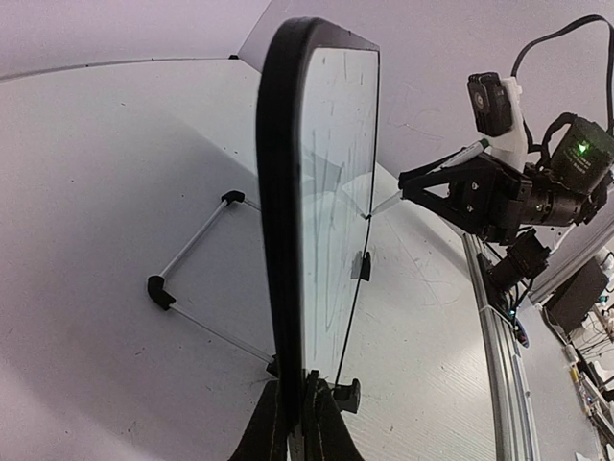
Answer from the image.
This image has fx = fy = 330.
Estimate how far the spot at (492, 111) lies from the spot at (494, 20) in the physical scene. 54.7 cm
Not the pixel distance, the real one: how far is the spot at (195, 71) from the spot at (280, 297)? 57.6 cm
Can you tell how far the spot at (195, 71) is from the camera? 52.5 cm
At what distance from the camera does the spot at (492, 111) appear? 22.9 cm
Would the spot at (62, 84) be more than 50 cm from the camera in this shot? no
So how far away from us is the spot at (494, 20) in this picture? 53.8 cm
